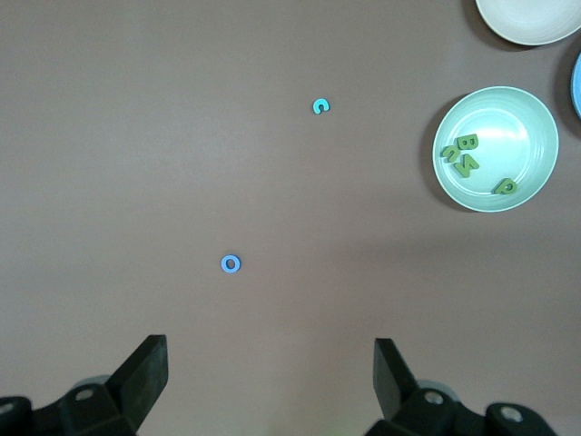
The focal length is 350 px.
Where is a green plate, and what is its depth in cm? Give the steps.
Location: (495, 153)
Edge pixels: (495, 86), (495, 211)
Size in pixels = 211 - 86 = 125 px
Real size ≈ 19.8 cm
Distance = focal length · real size / size in pixels = 350 · 19.8 / 125 = 55.4 cm
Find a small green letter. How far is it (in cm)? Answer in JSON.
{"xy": [507, 186], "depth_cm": 58.4}
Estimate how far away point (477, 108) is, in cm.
56.5
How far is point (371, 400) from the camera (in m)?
0.662
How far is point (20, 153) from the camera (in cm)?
61.0
